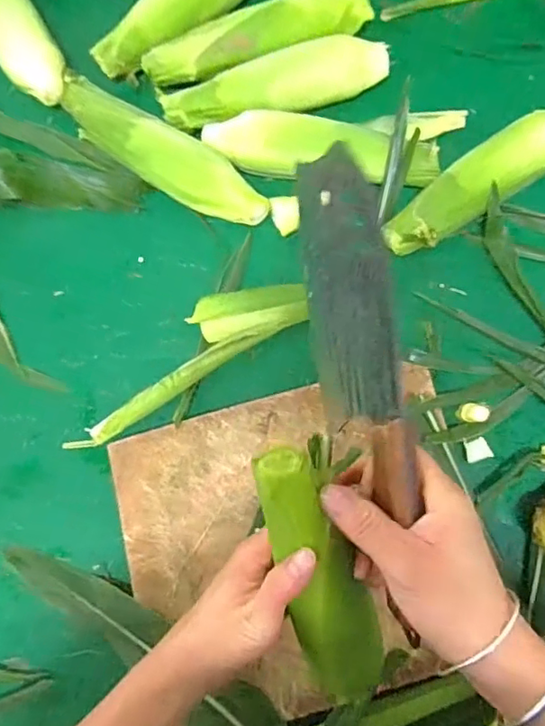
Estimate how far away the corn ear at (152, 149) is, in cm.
53.8
